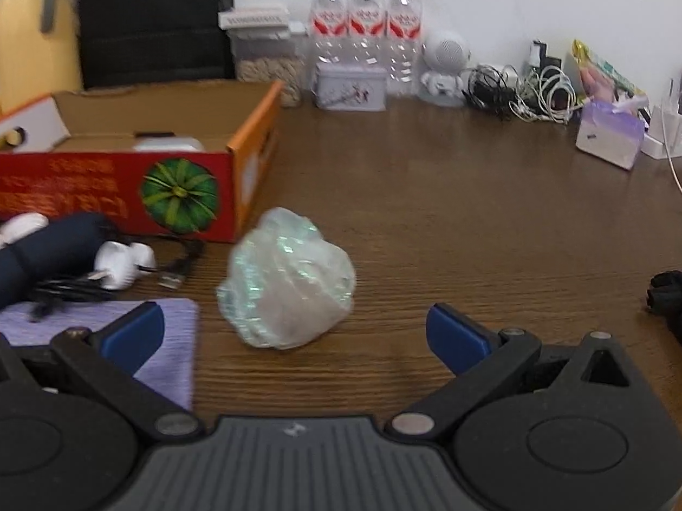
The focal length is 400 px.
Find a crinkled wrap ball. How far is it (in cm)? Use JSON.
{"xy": [288, 281], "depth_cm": 17.8}
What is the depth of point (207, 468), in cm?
4.6
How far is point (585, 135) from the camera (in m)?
0.467
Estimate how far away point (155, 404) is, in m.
0.061
